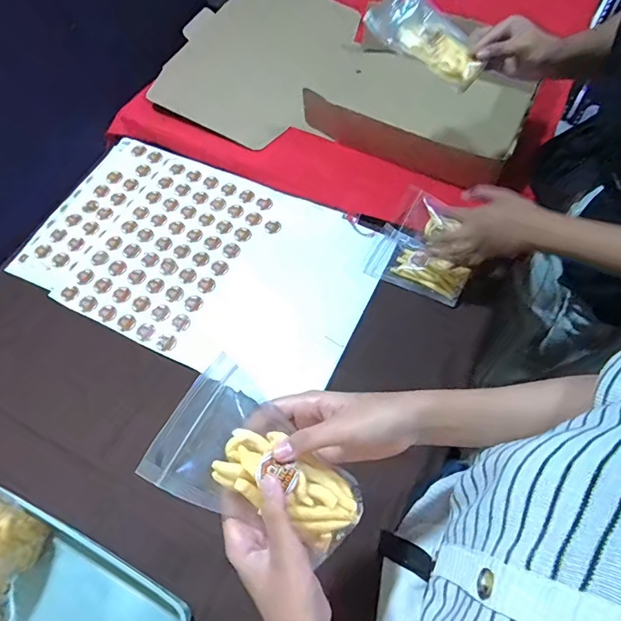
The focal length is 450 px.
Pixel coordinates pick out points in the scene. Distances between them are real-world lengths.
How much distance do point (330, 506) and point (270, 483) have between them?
0.066 m

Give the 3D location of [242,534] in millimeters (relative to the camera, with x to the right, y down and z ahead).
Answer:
(-49, 162, 326)

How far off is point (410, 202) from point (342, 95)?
0.422 metres

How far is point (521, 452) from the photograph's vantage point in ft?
1.025

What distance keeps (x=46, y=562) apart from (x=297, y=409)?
444 mm

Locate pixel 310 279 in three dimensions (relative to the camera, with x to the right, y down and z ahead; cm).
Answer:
(0.1, -5.3, 76.5)

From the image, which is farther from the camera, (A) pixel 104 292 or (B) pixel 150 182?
(B) pixel 150 182

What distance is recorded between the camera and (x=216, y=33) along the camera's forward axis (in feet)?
3.056

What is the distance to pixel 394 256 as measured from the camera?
30.71 inches

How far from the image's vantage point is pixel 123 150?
0.907 m

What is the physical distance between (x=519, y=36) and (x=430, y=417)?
0.558m

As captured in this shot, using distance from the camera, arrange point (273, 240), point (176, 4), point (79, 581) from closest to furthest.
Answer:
point (79, 581)
point (273, 240)
point (176, 4)

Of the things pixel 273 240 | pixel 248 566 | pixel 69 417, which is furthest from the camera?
pixel 273 240

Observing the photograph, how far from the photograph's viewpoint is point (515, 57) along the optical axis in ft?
2.205

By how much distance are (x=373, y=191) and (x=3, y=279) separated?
66.8cm

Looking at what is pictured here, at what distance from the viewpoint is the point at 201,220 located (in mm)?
823

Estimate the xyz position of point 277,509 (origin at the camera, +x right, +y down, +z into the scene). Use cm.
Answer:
(-2.2, 13.5, 30.6)

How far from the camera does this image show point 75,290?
75.1 centimetres

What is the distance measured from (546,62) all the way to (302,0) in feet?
1.768

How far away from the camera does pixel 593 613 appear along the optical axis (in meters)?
0.224

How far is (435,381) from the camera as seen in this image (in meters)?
0.788

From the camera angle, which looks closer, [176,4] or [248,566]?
[248,566]

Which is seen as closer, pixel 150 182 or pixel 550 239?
pixel 550 239
